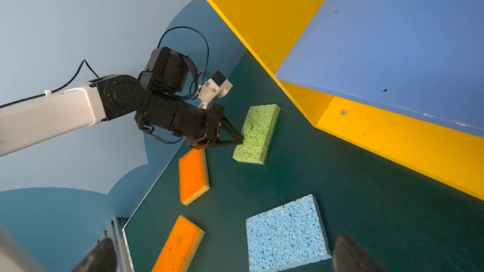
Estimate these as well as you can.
Length of the straight line joining the green sponge at (260, 122) and the blue board at (446, 35)? (in m)
Just about 0.331 m.

Tell me the actual length of the green sponge at (260, 122). (in m)
Looks like 0.119 m.

farther from camera: the green sponge at (260, 122) or the blue sponge at (286, 235)?
The green sponge, by depth.

Give an estimate of the distance between the blue sponge at (286, 235) and the orange sponge at (182, 243). (in m)
It's about 0.215 m.

